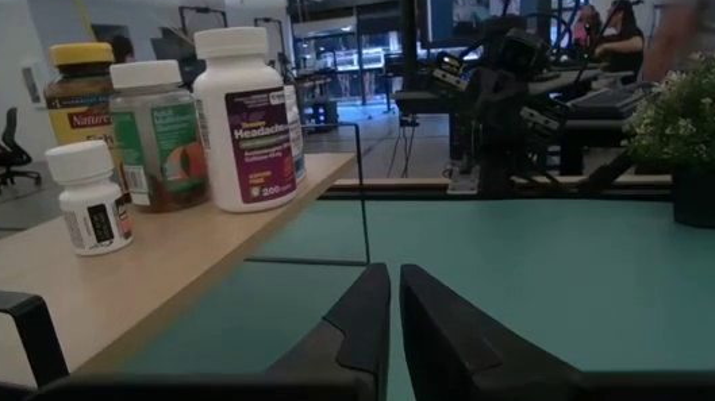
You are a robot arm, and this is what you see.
Along the viewing direction, how far away is the surface at (169, 270)? Reply in plain English.
Answer:
Looks like 24.3 centimeters.
Camera-to-surface at (487, 259) range? Reply in plain English.
Answer:
I'd estimate 53.5 centimeters.
How far apart are the surface at (441, 336) and the surface at (211, 366) in real space, point to point? Reply in plain English.
Answer:
approx 37.4 centimeters
Okay, the surface at (170, 30) versus the surface at (246, 49): which one's closer to the camera? Reply in plain English.
Answer:
The surface at (246, 49), it seems.
Is the surface at (548, 272) in excess of 70 centimeters from the lens? Write 1 for yes and 0 for no.
Answer:
0
What is the distance between the camera and the surface at (211, 366)? Reply in plain English.
Answer:
39.0 centimeters from the camera.
camera to the surface at (441, 336) distance pls
Reply in plain English.
Answer:
Depth: 7.0 centimeters.
